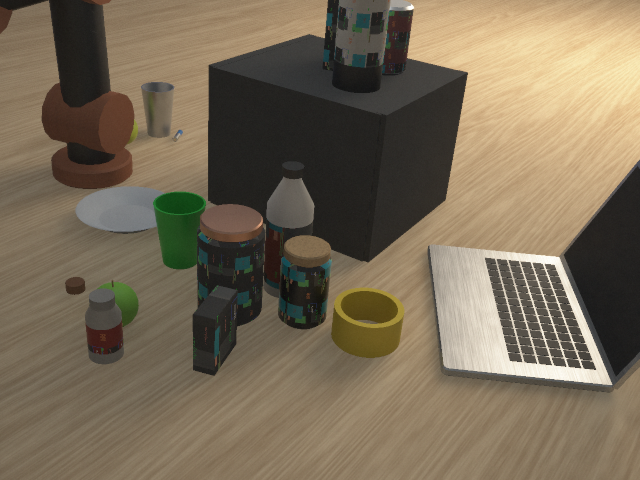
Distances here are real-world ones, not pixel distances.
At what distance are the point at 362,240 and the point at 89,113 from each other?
0.52 meters

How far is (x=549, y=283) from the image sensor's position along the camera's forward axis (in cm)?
114.2

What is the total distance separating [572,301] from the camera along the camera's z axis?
1.10 m

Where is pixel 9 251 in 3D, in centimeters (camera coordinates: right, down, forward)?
(-46.8, 1.7, 112.8)

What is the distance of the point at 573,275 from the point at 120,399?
2.275ft

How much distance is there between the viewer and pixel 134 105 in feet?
5.62

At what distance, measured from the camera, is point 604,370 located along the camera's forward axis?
0.96 m

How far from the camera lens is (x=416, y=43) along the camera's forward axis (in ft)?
7.88

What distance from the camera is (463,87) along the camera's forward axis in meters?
1.29

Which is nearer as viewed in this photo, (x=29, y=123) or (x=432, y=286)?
(x=432, y=286)

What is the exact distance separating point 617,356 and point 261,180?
60.3 centimetres

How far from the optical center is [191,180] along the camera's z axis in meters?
1.39

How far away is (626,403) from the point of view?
0.93 metres

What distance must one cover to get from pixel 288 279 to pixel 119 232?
355 mm

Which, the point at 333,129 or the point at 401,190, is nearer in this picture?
the point at 333,129

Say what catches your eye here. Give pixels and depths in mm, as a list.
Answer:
- cup (178, 227): 1075 mm
- cap (75, 285): 1040 mm

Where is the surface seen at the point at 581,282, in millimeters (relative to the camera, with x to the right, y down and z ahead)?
(391, 63, 1119)

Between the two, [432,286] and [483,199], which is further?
[483,199]
